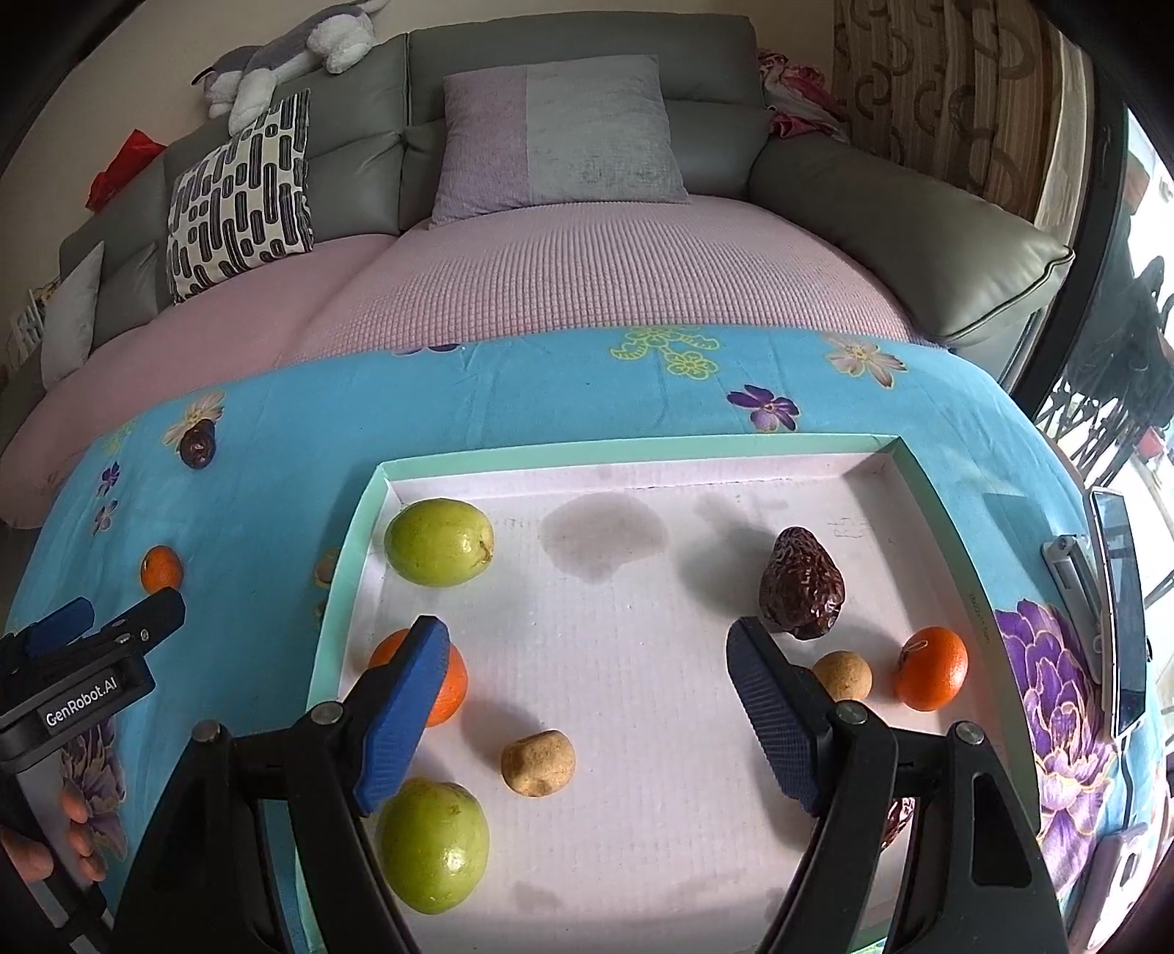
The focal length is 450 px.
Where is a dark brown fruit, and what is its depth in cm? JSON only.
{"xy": [800, 591], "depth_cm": 15.7}
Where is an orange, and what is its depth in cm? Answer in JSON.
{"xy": [931, 667], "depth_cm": 13.1}
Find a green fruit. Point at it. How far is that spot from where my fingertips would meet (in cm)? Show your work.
Where the fingertips would meet: at (588, 628), depth ≈ 12.9 cm
Green fruit: at (438, 541), depth ≈ 17.8 cm
Forward = object depth − fingertip depth = 17.8 − 12.9 = 4.9 cm
Right of the fingertips ≈ -6.1 cm
Down from the fingertips ≈ -2.1 cm
Total distance = √(forward² + right² + down²) = √(4.9² + (-6.1)² + (-2.1)²) = 8.1 cm
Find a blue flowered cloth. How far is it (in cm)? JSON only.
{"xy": [303, 435], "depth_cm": 28.2}
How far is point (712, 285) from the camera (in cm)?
39.5
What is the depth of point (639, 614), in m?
0.190
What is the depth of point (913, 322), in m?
0.393
